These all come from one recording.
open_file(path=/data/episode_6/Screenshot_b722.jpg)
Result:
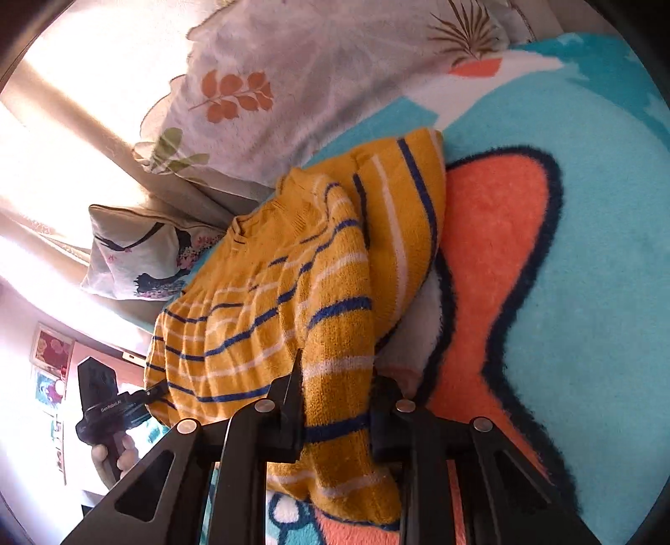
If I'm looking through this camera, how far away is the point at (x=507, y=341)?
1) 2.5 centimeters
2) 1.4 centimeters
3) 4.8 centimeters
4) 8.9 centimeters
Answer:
4)
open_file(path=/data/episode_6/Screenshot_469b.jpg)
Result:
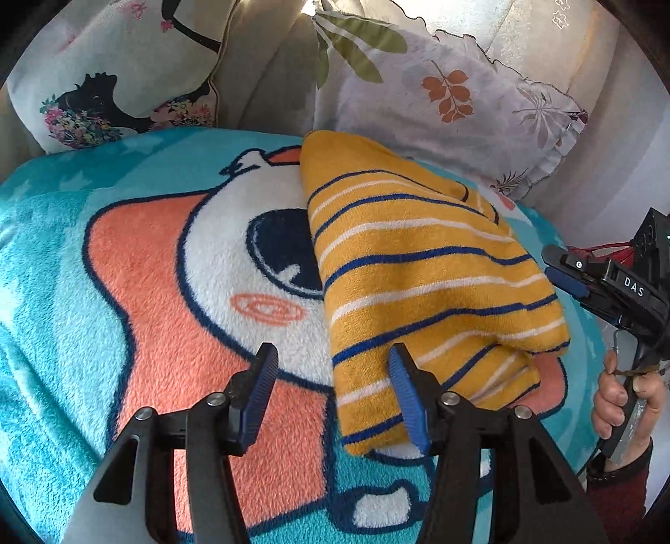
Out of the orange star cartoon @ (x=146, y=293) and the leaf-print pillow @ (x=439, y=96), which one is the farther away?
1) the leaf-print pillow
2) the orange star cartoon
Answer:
1)
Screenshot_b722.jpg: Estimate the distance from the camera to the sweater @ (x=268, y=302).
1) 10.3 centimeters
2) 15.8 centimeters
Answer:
2)
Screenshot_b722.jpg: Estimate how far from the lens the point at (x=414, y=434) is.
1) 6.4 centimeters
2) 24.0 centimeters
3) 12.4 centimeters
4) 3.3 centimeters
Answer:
1)
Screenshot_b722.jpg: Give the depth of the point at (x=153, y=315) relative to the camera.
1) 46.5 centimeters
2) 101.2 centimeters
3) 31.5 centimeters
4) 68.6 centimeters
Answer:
4)
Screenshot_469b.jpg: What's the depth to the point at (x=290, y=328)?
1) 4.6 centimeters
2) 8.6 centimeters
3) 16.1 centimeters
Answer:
3)
